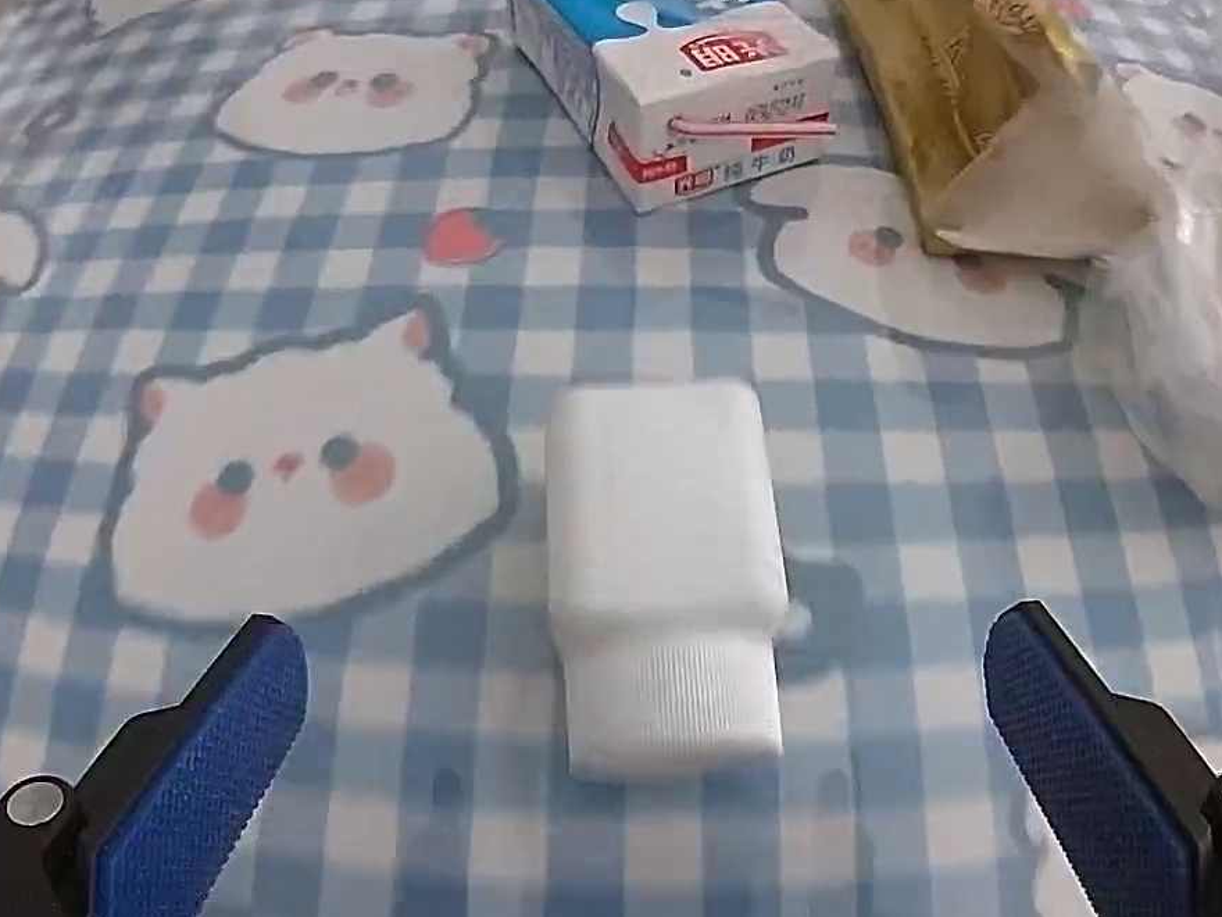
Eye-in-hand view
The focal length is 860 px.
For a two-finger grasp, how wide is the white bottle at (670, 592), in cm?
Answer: 3.9 cm.
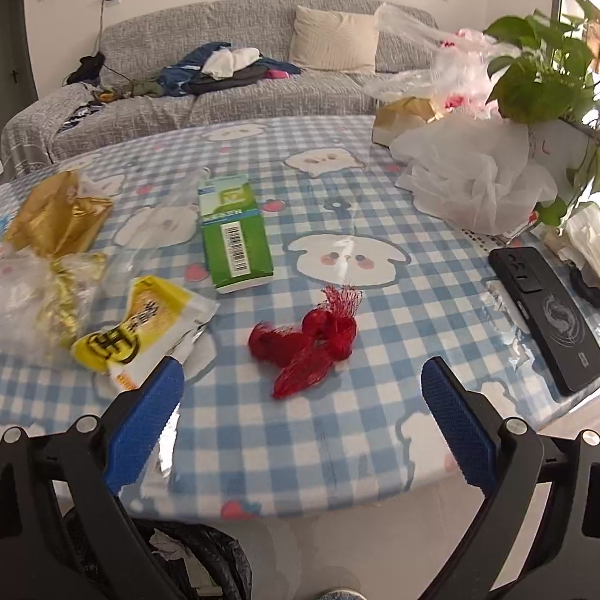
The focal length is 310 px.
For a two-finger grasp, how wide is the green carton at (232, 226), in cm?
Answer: 4.7 cm.
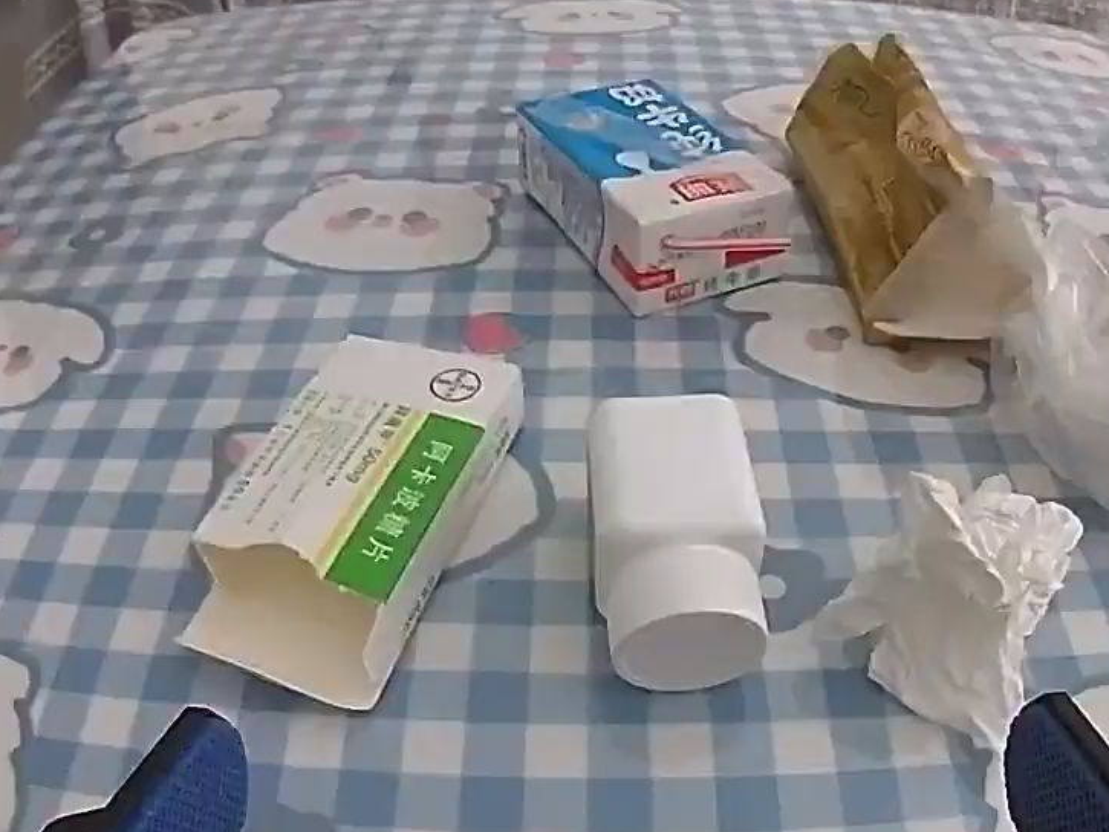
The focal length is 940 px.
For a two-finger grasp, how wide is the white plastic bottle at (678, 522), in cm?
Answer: 3.9 cm.
